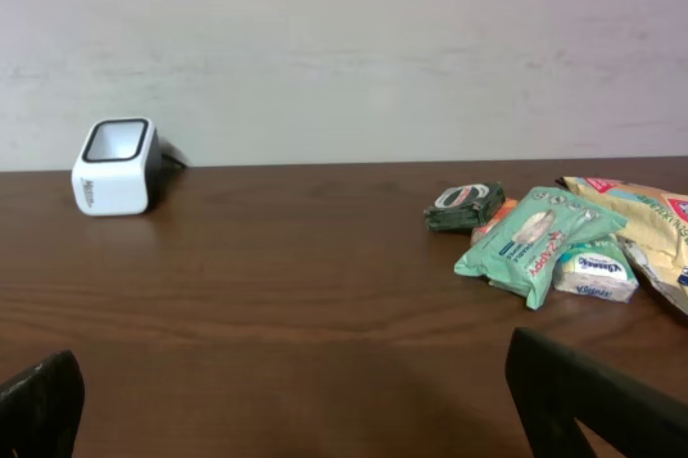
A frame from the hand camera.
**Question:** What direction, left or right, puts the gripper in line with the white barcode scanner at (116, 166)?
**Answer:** Left

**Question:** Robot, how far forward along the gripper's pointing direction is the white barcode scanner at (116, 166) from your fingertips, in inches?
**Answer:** 15.3 inches

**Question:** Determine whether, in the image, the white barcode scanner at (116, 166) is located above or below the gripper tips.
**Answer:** Above

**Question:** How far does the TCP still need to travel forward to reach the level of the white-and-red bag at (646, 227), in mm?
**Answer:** 264 millimeters

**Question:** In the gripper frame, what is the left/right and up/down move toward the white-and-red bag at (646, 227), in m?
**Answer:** 0.322 meters to the right, then 0.083 meters down

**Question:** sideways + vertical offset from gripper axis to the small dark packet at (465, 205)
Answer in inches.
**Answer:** 7.1 inches to the right, then 3.3 inches down

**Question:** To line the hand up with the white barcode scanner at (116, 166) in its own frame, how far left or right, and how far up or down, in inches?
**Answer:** 7.6 inches to the left, then 2.6 inches down

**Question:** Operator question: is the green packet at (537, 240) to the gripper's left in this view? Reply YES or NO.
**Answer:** NO

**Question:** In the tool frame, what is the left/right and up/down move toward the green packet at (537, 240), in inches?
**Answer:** 8.4 inches to the right, then 3.3 inches down

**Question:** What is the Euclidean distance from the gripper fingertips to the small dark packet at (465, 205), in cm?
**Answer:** 37.3 centimeters

